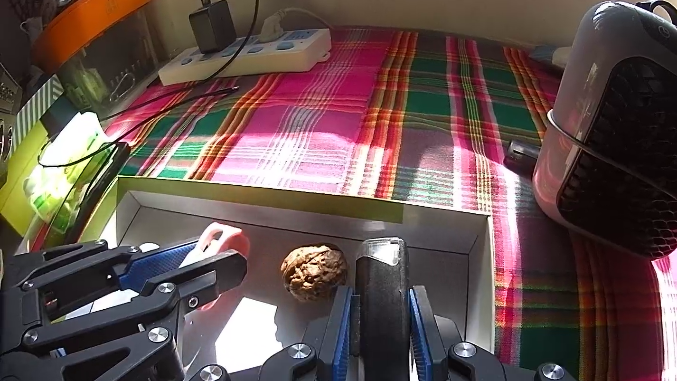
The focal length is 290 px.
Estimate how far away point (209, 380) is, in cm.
6.1
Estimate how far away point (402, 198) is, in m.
0.170
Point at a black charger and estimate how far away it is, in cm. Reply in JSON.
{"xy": [212, 28], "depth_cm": 25.7}
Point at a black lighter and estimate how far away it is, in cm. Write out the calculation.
Position in the image: (382, 316)
Edges: (359, 326), (410, 324)
Span in pixels = √((410 - 359)² + (326 - 324)²) = 51 px
Real span ≈ 1.8 cm
Depth = focal length × real span / span in pixels = 290 × 1.8 / 51 = 10.2 cm
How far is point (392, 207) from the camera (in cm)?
12.5
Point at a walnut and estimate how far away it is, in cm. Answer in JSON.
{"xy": [314, 272], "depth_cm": 11.8}
